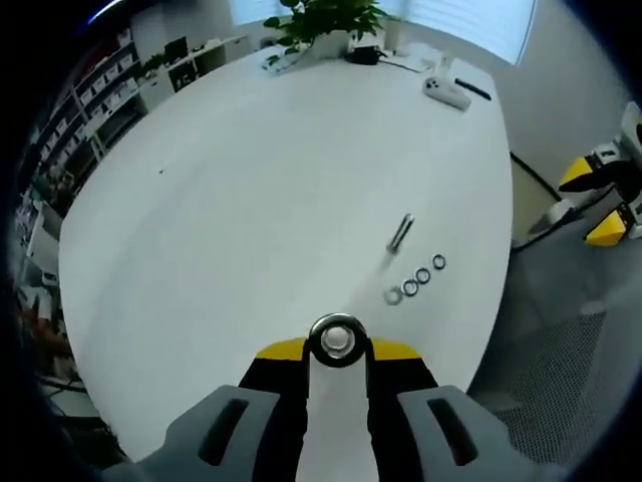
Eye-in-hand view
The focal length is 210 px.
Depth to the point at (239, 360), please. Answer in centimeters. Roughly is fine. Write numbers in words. Eighteen centimetres.
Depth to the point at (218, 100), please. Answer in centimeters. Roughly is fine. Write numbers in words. Forty-two centimetres.
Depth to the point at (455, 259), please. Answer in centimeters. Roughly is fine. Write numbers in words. Twenty-three centimetres.
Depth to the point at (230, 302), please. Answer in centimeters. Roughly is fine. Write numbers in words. Twenty centimetres.
